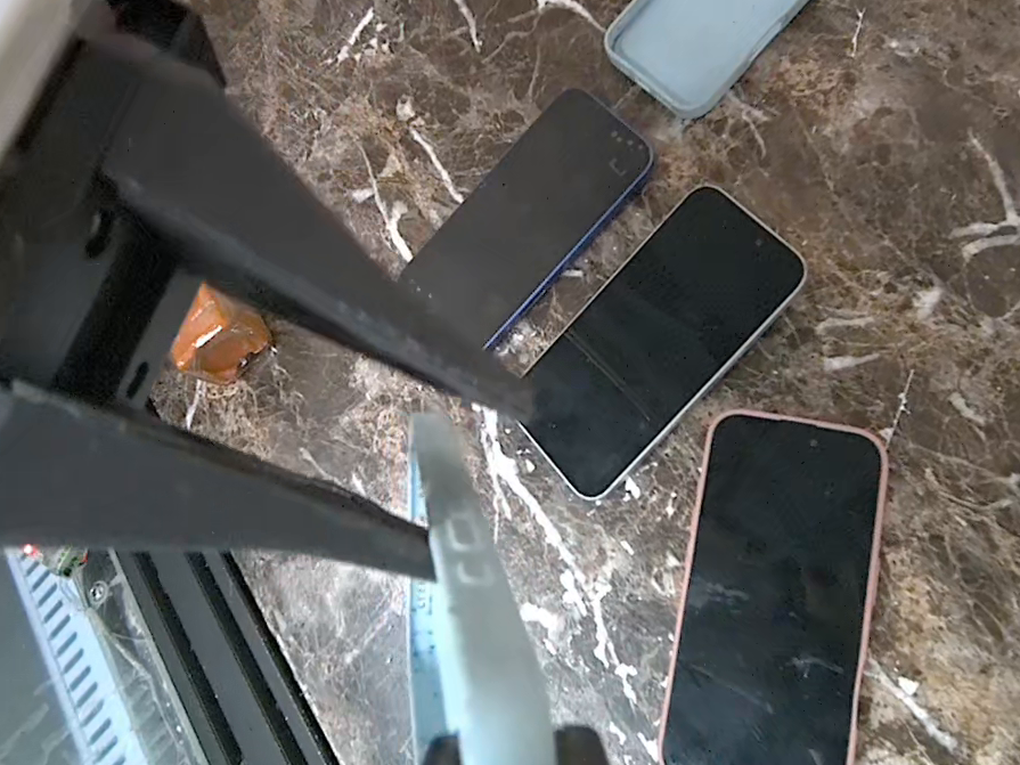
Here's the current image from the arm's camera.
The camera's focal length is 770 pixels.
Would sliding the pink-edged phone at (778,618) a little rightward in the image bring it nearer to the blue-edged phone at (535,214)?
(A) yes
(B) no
B
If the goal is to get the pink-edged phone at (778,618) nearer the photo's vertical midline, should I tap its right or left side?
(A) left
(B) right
B
